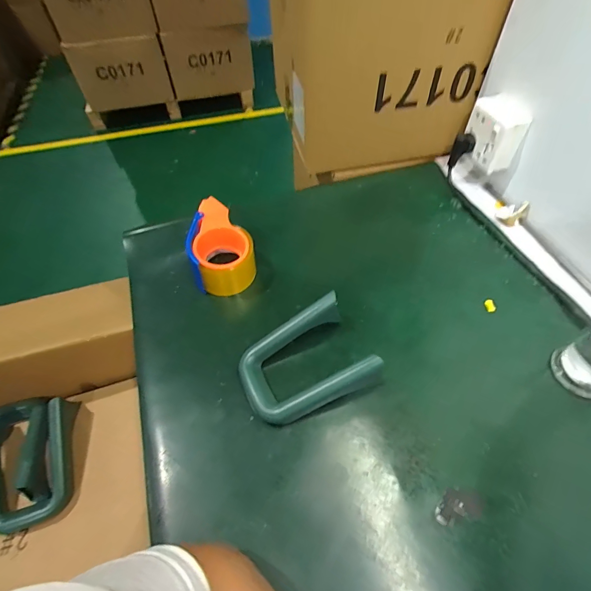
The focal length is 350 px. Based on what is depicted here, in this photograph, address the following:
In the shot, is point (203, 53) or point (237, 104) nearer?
point (203, 53)

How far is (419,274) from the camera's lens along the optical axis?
1.794 ft

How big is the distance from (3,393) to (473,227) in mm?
799

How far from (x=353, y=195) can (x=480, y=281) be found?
0.855ft

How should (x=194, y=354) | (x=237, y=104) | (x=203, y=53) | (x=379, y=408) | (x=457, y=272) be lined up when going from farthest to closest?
(x=237, y=104), (x=203, y=53), (x=457, y=272), (x=194, y=354), (x=379, y=408)

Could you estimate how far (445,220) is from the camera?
609mm

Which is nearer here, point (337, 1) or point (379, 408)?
point (379, 408)

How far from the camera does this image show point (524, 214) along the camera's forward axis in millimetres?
588

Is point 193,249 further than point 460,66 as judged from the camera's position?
No

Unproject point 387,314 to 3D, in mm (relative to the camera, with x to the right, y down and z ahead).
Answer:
(136, 28, 519)

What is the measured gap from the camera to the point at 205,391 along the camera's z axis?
450 mm

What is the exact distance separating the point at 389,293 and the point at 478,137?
1.045 feet

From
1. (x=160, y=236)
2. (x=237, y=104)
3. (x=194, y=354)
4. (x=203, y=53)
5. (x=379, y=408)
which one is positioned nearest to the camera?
(x=379, y=408)

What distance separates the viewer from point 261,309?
0.537 meters

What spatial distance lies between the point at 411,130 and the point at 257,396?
1.854 ft

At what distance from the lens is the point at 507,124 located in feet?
1.784

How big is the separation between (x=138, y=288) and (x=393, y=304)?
15.74 inches

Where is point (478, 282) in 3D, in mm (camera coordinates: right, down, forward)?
(277, -19, 534)

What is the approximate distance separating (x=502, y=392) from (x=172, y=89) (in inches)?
92.02

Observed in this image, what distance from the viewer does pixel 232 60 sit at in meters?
2.073

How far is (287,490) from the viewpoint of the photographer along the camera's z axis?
386 millimetres

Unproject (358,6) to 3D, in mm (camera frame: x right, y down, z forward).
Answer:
(90, -414, 505)

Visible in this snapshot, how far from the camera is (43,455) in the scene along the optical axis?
0.492 metres
